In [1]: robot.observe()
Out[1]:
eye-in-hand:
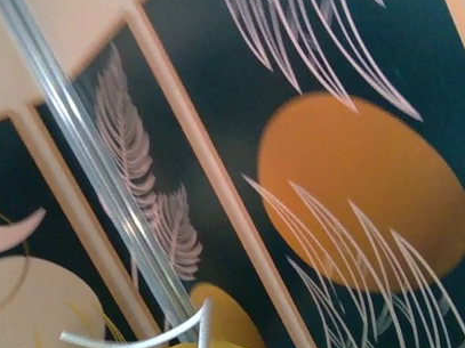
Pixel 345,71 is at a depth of 41.7 centimeters.
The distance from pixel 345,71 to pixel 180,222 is 38.7 centimeters.
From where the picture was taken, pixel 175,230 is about 73.6 centimeters away.
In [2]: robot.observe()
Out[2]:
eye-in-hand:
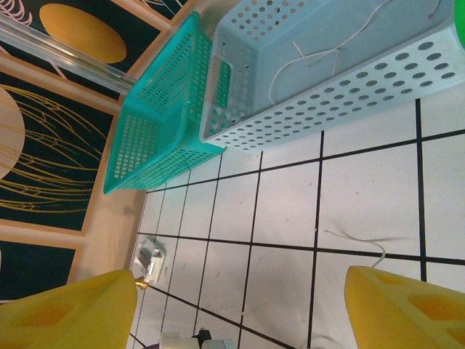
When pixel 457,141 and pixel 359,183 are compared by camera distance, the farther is pixel 359,183.
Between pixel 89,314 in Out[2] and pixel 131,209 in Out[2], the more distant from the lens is pixel 131,209 in Out[2].
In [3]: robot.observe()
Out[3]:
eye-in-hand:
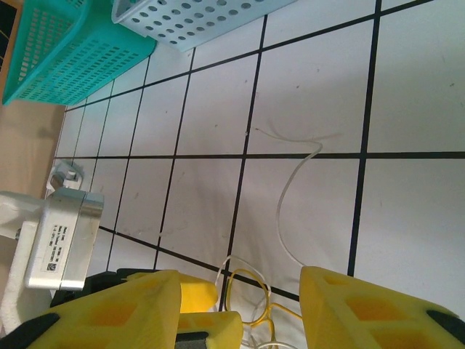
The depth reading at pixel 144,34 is 30.9 centimeters.
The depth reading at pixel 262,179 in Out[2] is 39.2 centimeters.
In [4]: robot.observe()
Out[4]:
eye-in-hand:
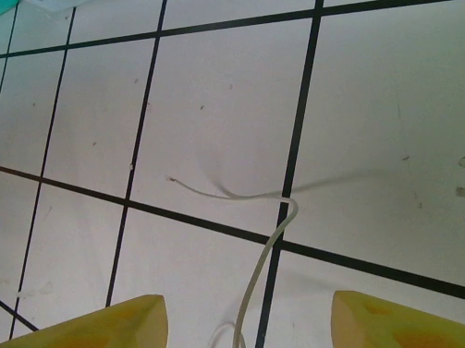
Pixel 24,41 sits 31.5 centimeters from the camera.
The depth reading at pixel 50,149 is 26.7 centimeters.
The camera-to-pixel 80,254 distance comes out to 23.0 centimeters.
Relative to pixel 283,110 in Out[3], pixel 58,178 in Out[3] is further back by 24.8 centimeters.
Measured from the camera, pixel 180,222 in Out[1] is 71.5 centimeters away.
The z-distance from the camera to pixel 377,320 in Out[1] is 52.3 centimeters.
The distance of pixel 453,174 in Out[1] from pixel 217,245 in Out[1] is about 36.6 centimeters.
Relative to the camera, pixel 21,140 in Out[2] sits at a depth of 63.2 centimeters.
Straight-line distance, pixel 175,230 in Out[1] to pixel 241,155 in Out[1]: 23.9 centimeters.
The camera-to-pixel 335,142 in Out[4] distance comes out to 14.4 centimeters.
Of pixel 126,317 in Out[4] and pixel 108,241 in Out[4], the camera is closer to pixel 126,317 in Out[4].
